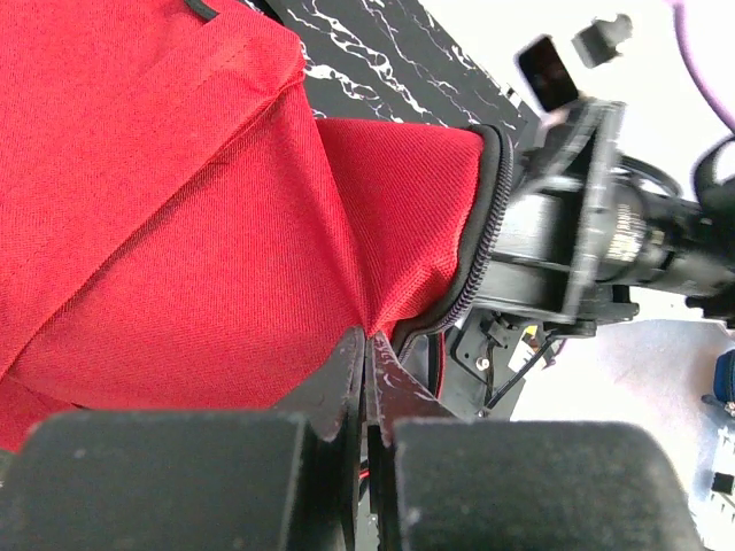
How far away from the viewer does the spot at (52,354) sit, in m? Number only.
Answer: 0.190
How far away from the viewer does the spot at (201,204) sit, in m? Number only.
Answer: 0.190
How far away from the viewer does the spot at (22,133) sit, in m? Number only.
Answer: 0.186
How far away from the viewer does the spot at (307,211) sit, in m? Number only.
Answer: 0.173
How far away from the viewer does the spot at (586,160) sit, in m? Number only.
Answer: 0.204
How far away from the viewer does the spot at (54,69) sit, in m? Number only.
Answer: 0.188
